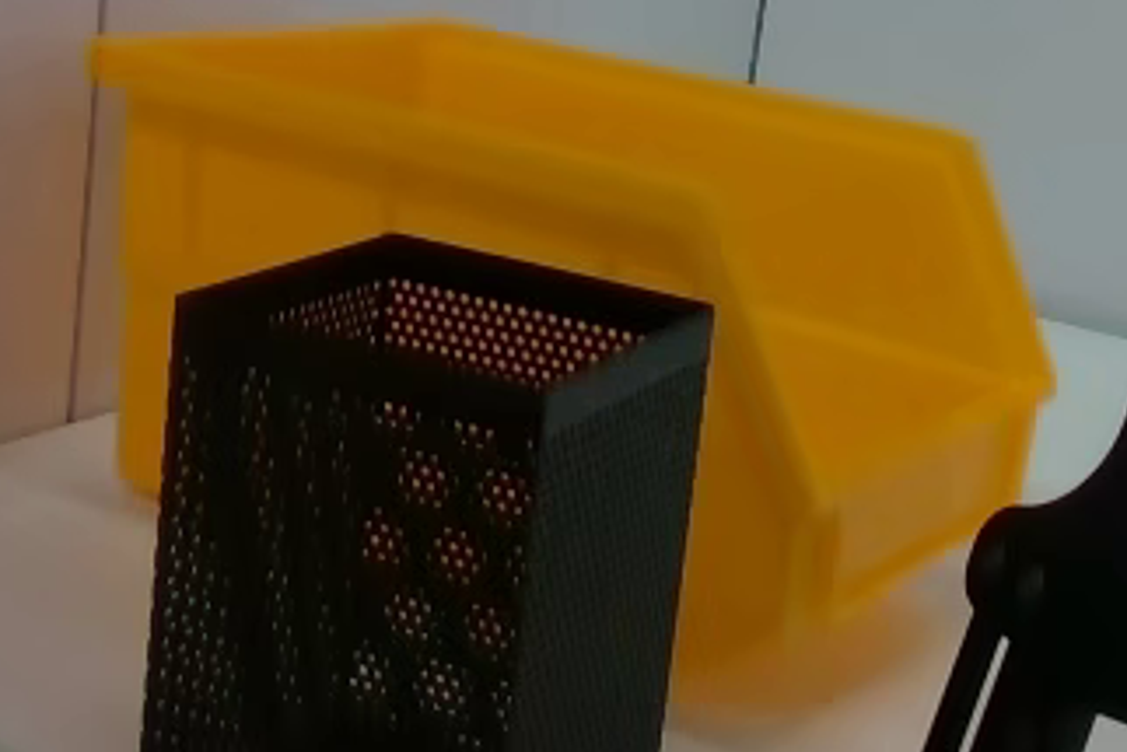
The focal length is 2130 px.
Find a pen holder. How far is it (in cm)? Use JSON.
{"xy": [407, 603], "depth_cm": 34.6}
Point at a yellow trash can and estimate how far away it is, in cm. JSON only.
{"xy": [617, 204], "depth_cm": 45.7}
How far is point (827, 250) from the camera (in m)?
0.579
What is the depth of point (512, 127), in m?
0.627
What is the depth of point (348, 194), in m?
0.499
